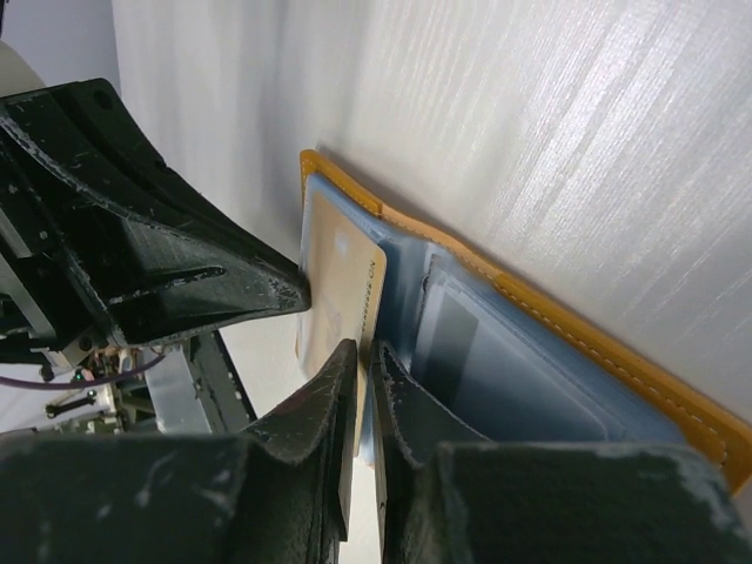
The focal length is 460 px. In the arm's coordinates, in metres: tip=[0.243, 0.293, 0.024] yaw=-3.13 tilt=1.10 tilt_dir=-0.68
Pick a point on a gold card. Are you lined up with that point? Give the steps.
Gold card: at (346, 264)
Spot straight below the gripper: (394, 340)
Offset right in the image ≈ -0.008 m
Offset up in the image ≈ 0.027 m
Image right, in the arm's axes = (cos(yaw), sin(yaw)) = (cos(-3.13), sin(-3.13)) = (-1.000, -0.012)
Image up, in the arm's axes = (-sin(yaw), cos(yaw)) = (0.012, -1.000)
Move = offset right · image right + offset up · image up = -0.008 · (-1.000, -0.012) + 0.027 · (0.012, -1.000) = (0.008, -0.027) m
Target = tip + move = (0.243, 0.293) + (0.008, -0.027) = (0.251, 0.266) m
Length of the move = √(0.008² + (-0.027)²) = 0.028 m
Lined up (within 0.02 m)? 0.028 ≥ 0.02, so no
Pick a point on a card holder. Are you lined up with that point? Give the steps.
Card holder: at (518, 367)
Spot straight below the gripper: (394, 340)
Offset right in the image ≈ 0.058 m
Offset up in the image ≈ 0.016 m (as if seen from straight overhead; perspective puts the point's pixel below the landing spot)
Image right, in the arm's axes = (cos(yaw), sin(yaw)) = (cos(-3.13), sin(-3.13)) = (-1.000, -0.012)
Image up, in the arm's axes = (-sin(yaw), cos(yaw)) = (0.012, -1.000)
Move = offset right · image right + offset up · image up = 0.058 · (-1.000, -0.012) + 0.016 · (0.012, -1.000) = (-0.058, -0.017) m
Target = tip + move = (0.243, 0.293) + (-0.058, -0.017) = (0.185, 0.276) m
Length of the move = √((-0.058)² + (-0.017)²) = 0.060 m
Lined up (within 0.02 m)? 0.060 ≥ 0.02, so no
